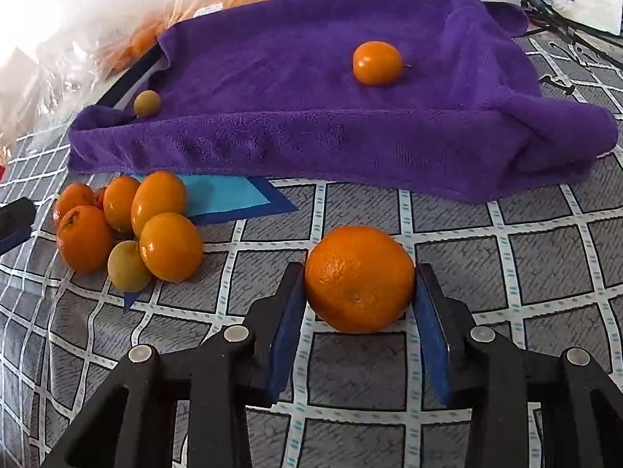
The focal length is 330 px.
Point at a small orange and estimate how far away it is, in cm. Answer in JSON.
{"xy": [360, 276], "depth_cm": 9.8}
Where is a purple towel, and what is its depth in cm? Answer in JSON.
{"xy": [260, 91], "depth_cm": 23.3}
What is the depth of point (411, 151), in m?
0.148
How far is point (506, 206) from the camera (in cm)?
14.6
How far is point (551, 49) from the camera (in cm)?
23.1
